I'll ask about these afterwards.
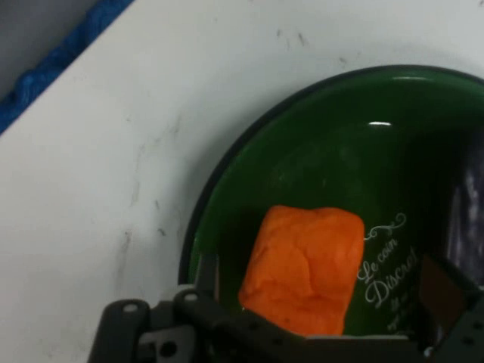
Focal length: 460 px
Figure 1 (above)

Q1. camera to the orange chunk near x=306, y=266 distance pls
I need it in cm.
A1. I'd say 20 centimeters.

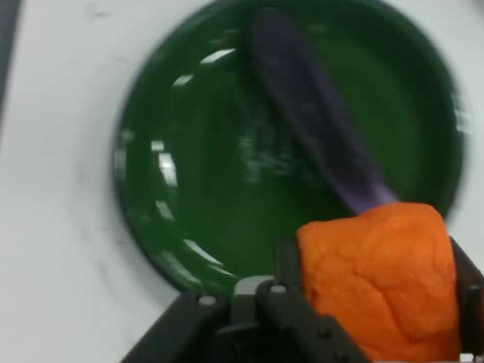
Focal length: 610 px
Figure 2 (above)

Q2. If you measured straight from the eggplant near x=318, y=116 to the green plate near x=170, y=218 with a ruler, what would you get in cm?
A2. They're about 11 centimeters apart.

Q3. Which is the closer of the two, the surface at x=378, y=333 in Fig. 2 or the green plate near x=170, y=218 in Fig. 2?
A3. The surface at x=378, y=333 in Fig. 2 is closer to the camera.

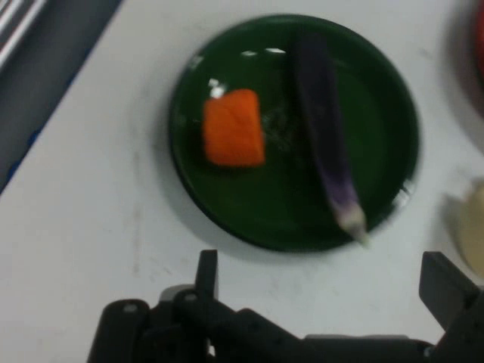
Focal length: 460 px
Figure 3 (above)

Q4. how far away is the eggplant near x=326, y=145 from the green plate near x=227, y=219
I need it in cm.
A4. I get 10 centimeters.

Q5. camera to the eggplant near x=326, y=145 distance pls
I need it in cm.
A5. Roughly 37 centimeters from the viewpoint.

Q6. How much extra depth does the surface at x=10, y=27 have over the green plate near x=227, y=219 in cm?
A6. Approximately 6 centimeters.

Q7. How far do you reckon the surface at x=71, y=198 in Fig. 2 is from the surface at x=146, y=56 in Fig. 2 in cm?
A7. About 11 centimeters.

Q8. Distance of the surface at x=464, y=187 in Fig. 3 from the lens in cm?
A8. About 40 centimeters from the camera.

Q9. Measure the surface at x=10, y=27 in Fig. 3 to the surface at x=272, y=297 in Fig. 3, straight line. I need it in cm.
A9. Close to 35 centimeters.

